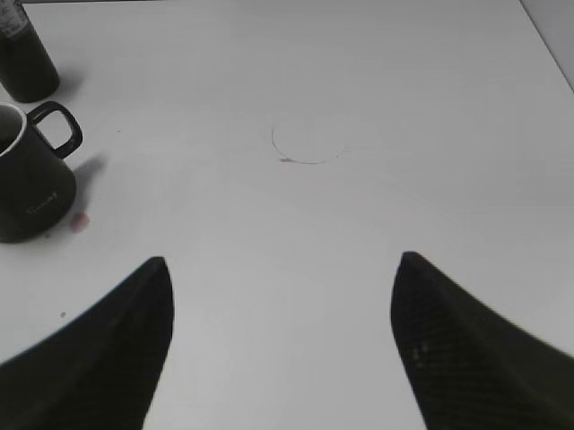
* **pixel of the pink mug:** no pink mug in this image
* **the spot at x=537, y=251 or the spot at x=395, y=121 in front:** spot at x=537, y=251
* **pixel of the black mug:** x=28, y=174
